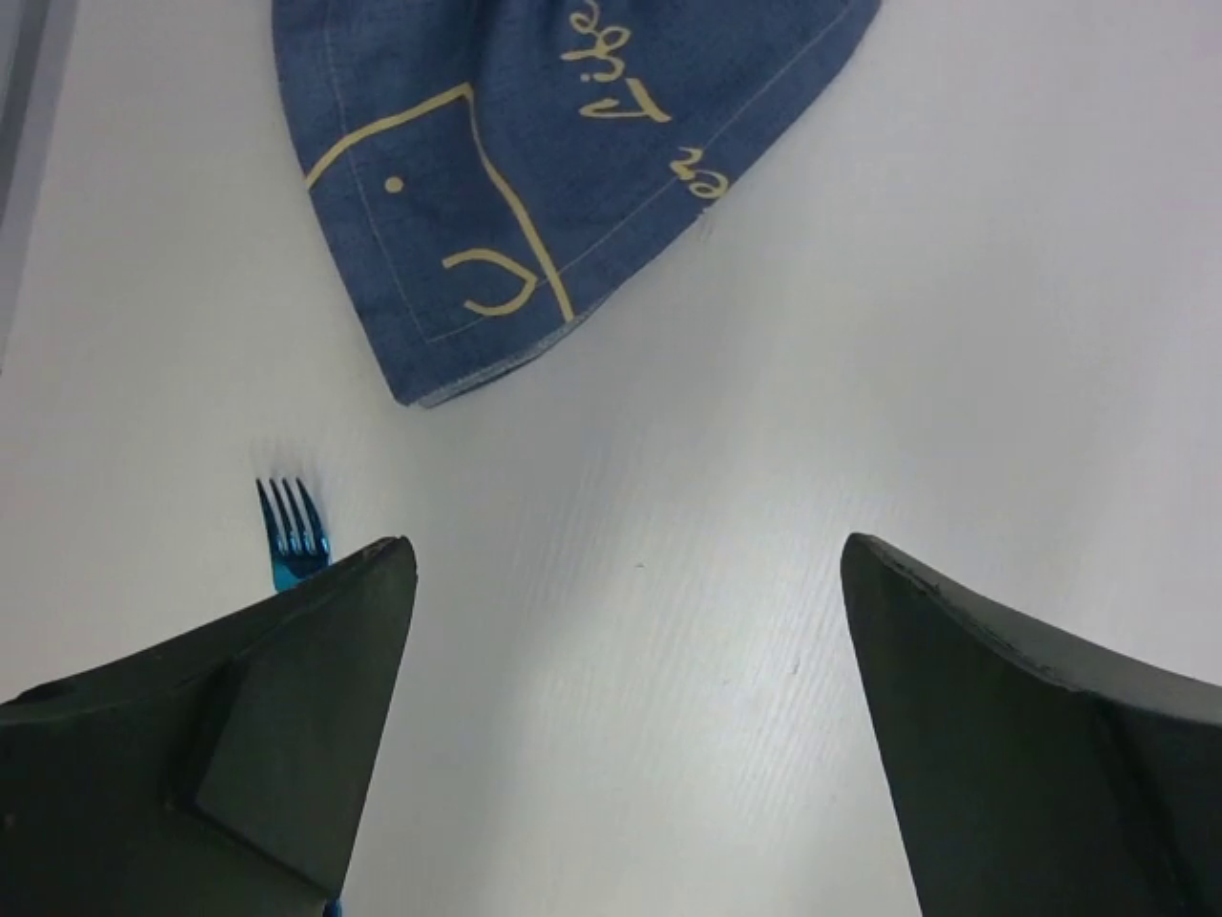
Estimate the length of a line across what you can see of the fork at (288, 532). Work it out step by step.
True size ≈ 2.4 cm
Edges: (267, 536), (323, 526)
Size in pixels = √((323 − 267)² + (536 − 526)²) = 57 px
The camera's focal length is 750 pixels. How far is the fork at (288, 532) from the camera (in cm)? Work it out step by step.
Depth = focal length × true size ÷ size in pixels = 750 × 2.4 ÷ 57 = 31.6 cm
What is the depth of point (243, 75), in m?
0.289
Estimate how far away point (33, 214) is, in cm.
28.8
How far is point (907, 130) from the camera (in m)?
0.313
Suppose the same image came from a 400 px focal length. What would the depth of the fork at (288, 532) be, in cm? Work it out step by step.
Depth = focal length × true size ÷ size in pixels = 400 × 2.4 ÷ 57 = 16.8 cm
